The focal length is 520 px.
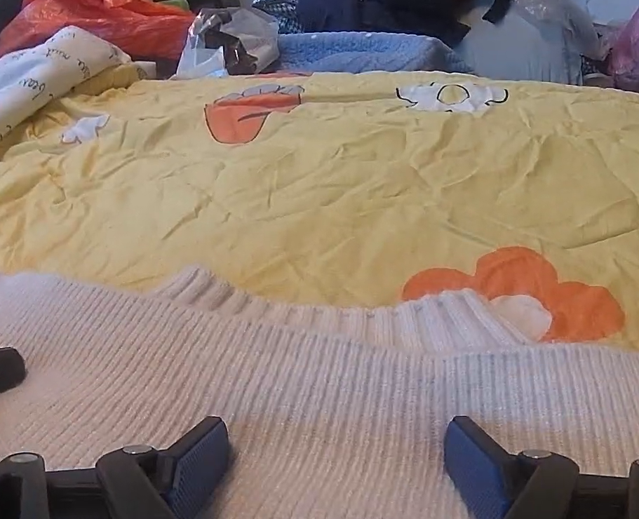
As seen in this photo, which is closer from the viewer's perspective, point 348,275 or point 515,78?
point 348,275

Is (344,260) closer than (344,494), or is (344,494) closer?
(344,494)

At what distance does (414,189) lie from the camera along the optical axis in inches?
11.97

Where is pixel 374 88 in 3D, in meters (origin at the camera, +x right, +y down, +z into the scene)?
(0.052, -0.167, 0.489)

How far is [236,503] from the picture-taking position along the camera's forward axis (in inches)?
4.55

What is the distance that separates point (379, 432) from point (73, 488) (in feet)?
0.31

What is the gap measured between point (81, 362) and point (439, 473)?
139mm

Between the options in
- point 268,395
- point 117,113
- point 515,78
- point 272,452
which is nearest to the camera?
point 272,452

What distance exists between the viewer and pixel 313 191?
0.32 metres

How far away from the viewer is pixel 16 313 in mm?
217

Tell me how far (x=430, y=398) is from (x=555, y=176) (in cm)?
20.7

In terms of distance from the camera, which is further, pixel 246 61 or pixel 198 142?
pixel 246 61

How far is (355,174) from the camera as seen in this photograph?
327 mm

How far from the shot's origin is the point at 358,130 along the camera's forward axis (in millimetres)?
384

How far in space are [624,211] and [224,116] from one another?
31.0 centimetres

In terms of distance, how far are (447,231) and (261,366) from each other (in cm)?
13.4

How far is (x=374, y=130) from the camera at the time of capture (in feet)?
1.25

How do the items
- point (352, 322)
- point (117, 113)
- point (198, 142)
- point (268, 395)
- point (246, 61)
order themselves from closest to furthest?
1. point (268, 395)
2. point (352, 322)
3. point (198, 142)
4. point (117, 113)
5. point (246, 61)

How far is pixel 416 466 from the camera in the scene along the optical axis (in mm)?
134

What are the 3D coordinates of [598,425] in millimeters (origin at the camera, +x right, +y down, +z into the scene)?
(83, 48, 134)

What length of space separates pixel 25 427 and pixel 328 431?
9.7cm

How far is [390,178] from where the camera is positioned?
31.8 cm

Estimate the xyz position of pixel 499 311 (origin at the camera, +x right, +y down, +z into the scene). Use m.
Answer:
(0.075, 0.021, 0.210)
